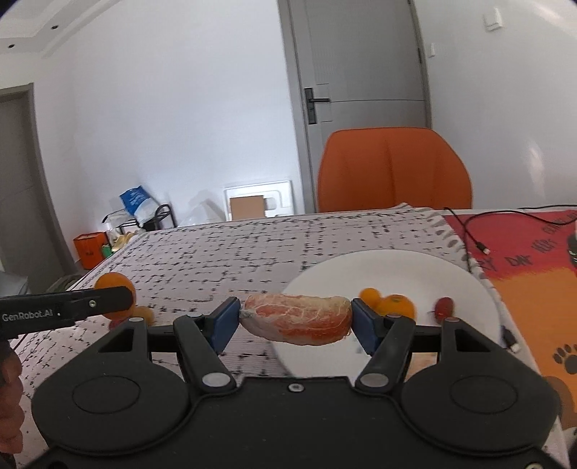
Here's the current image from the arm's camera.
Say which is more distant from the camera: the point at (447, 357) or the point at (126, 84).
Answer:
The point at (126, 84)
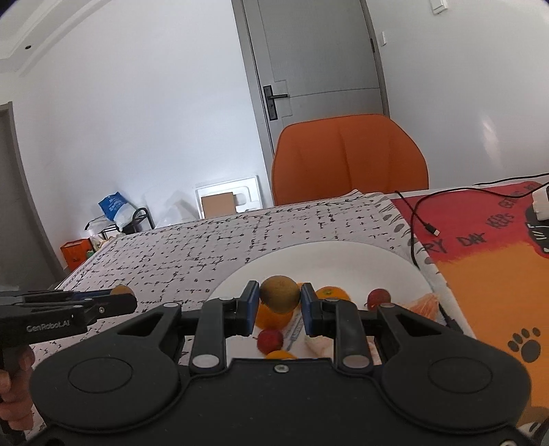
Say which is more distant from the camera: the point at (82, 257) or the point at (268, 74).
Answer:
The point at (82, 257)
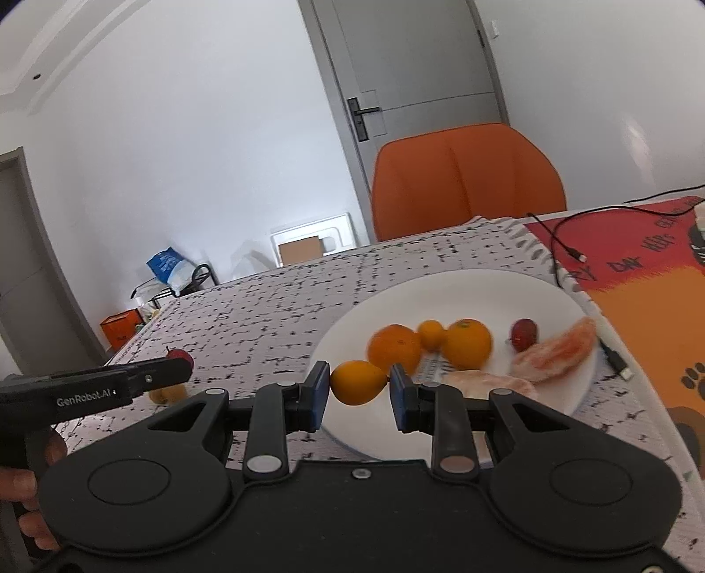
Say which is more distant from the camera: the point at (195, 197) or the point at (330, 356).
Answer:
The point at (195, 197)
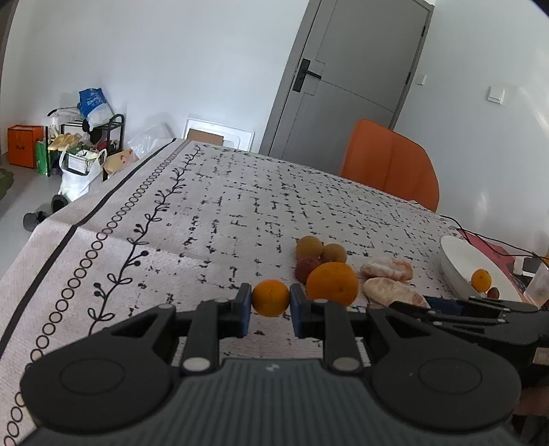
Say which is more distant from the camera: the point at (292, 61) or the point at (350, 229).
Answer:
The point at (292, 61)
